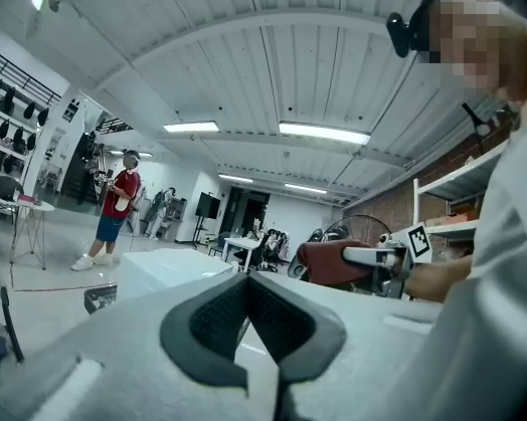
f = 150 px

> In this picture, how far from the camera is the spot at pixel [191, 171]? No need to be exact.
444 centimeters
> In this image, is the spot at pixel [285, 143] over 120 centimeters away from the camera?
yes
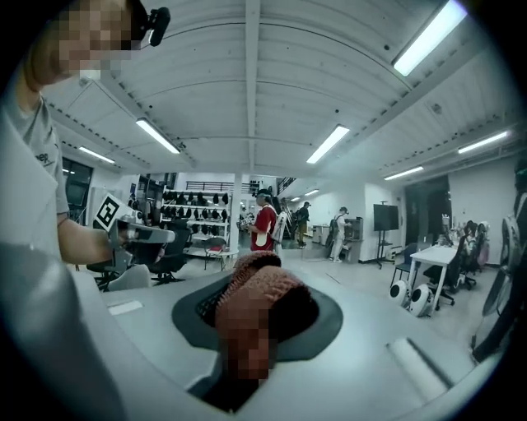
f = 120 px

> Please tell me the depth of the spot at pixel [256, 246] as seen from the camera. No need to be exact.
173 centimeters
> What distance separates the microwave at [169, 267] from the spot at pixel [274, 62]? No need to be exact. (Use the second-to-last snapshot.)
213 centimeters
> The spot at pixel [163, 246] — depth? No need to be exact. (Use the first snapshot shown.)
339 centimeters
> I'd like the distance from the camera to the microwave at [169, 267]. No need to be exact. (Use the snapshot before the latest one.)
50 centimeters
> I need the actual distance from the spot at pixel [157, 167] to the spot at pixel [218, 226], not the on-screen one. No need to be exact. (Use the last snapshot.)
328 centimeters
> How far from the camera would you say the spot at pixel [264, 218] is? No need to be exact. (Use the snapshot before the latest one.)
481 centimeters
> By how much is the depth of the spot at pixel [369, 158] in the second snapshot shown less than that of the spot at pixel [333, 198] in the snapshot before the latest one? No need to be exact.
215 centimeters
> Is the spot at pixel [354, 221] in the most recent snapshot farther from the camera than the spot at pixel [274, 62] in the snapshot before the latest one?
yes
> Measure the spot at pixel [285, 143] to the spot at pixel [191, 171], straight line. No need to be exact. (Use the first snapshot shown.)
323 centimeters
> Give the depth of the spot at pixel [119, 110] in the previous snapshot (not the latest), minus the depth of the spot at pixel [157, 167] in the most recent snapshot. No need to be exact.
-145 centimeters
